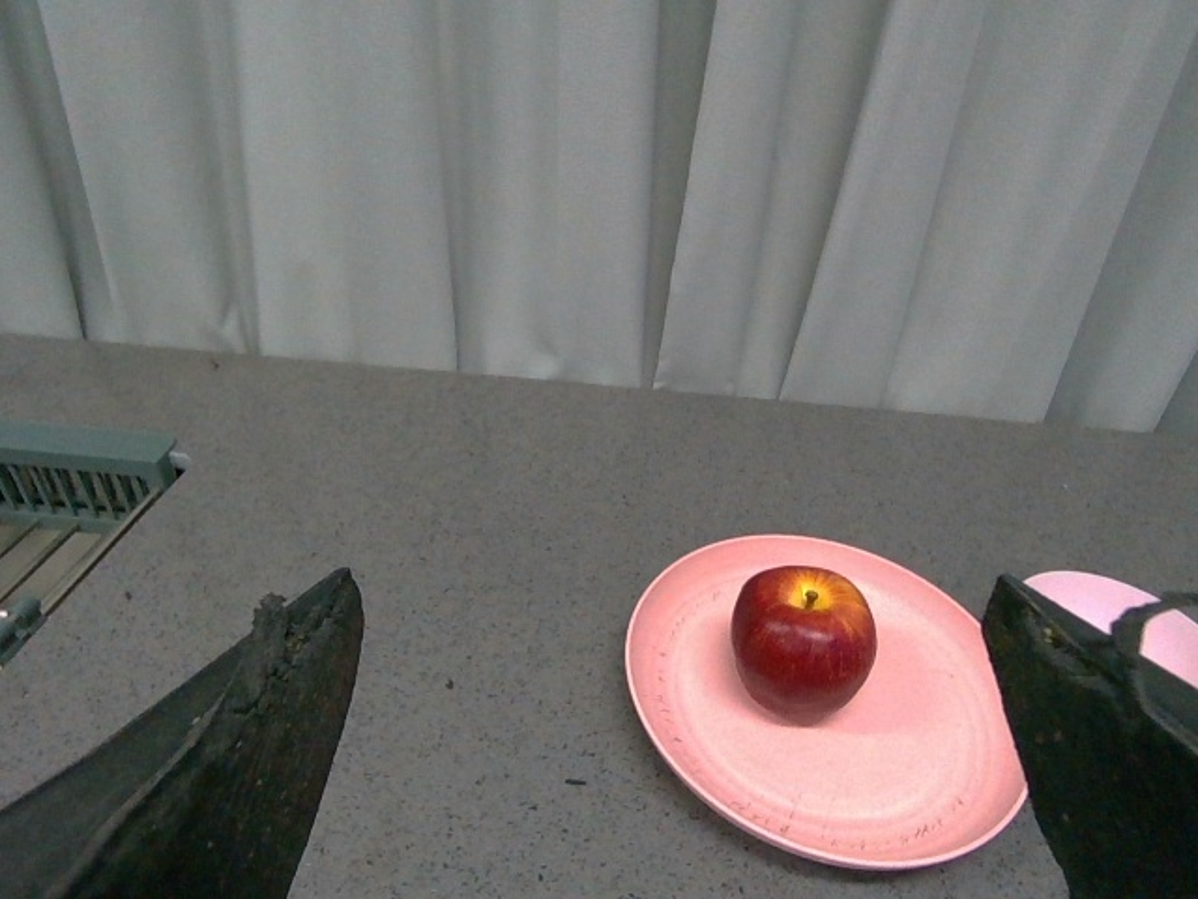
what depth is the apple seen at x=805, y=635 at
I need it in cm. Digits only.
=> 38.4
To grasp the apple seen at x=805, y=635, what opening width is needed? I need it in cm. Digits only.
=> 7.4
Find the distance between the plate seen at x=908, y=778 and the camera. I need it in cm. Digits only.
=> 39.5
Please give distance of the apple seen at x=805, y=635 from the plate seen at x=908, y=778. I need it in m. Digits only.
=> 0.099
